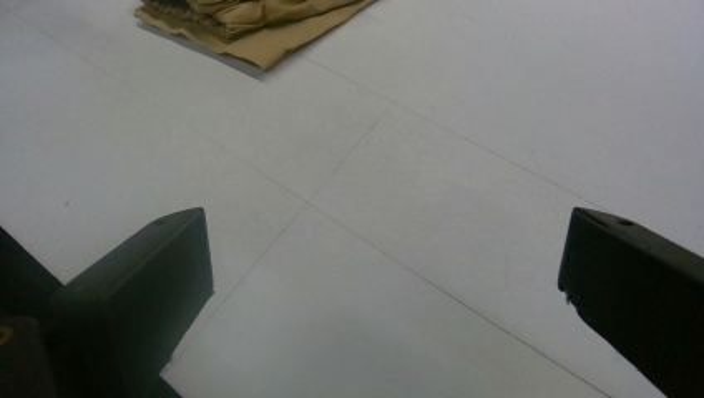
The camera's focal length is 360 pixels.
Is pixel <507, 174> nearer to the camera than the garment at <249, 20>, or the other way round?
pixel <507, 174>
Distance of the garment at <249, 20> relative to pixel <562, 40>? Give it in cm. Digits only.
23
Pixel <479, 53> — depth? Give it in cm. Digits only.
26
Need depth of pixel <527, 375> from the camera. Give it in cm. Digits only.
16
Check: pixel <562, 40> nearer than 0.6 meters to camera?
yep
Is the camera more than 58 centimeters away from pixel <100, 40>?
nope
